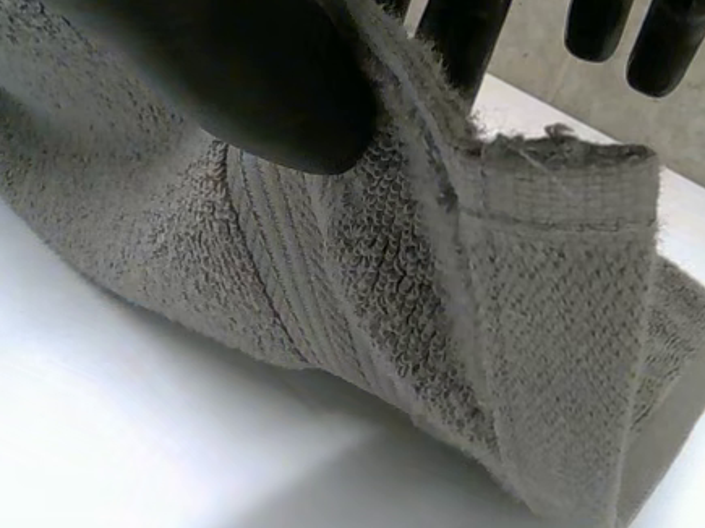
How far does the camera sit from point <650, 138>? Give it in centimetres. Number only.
64
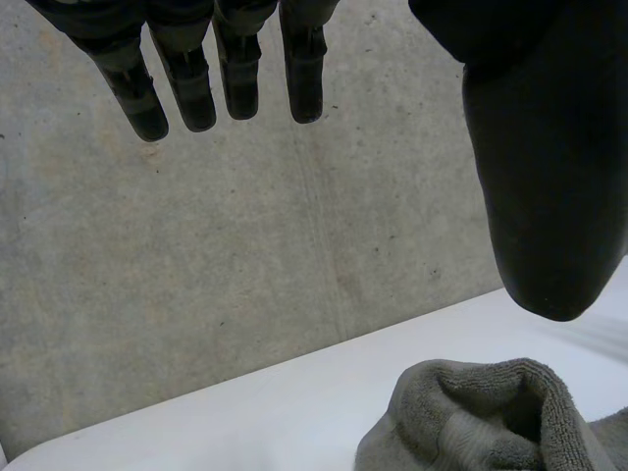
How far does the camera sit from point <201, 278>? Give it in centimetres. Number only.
65
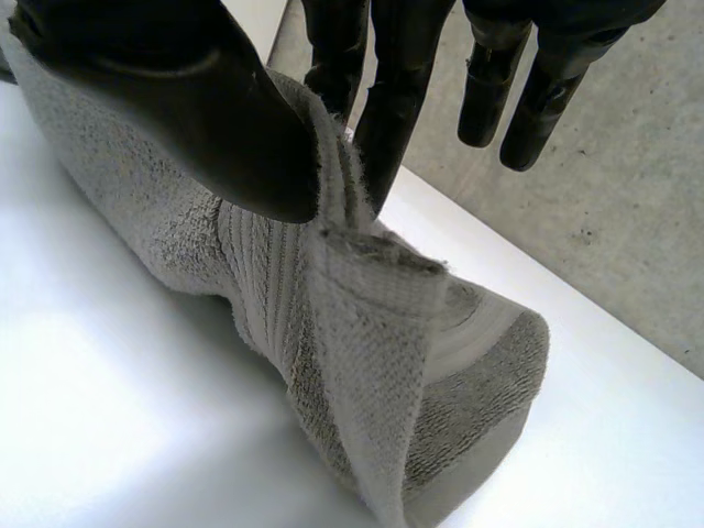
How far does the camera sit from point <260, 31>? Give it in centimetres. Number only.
95
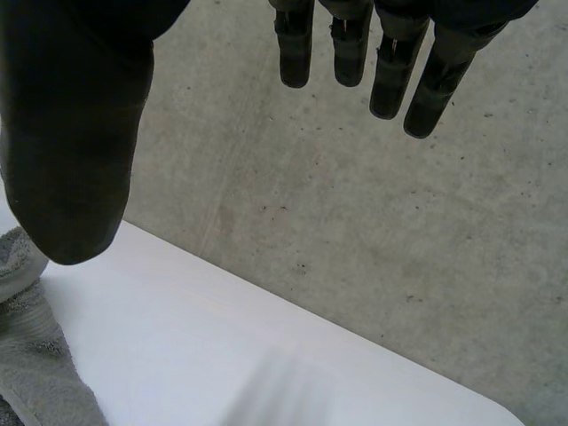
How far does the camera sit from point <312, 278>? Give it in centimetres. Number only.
67
